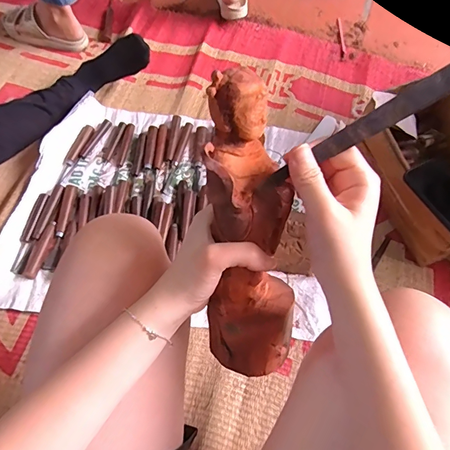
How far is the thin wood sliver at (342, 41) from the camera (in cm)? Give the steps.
Edges: (338, 17), (344, 59)
Physical size: about 11.5 cm
Size in the image = sqrt((344 - 338)^2 + (59 - 17)^2) = 42 px
Focal length: about 370 px
Depth = focal length * physical size / size in the image = 370 * 11.5 / 42 = 101.3 cm
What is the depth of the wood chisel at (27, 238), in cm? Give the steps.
Edges: (43, 192), (15, 274)
Physical size: about 16.8 cm
Size in the image = sqrt((43 - 15)^2 + (274 - 192)^2) = 87 px
Depth = focal length * physical size / size in the image = 370 * 16.8 / 87 = 71.4 cm
